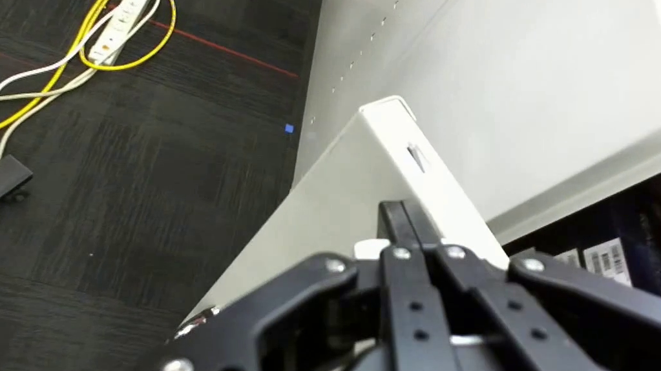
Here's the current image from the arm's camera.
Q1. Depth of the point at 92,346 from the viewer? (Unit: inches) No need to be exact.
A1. 41 in

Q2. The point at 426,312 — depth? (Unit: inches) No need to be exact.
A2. 4 in

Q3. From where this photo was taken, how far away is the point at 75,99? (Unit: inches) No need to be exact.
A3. 50 in

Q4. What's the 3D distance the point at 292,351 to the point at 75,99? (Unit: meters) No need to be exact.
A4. 1.39 m

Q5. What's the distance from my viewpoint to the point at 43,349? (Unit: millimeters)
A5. 1010 mm

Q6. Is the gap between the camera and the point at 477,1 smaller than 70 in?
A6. yes

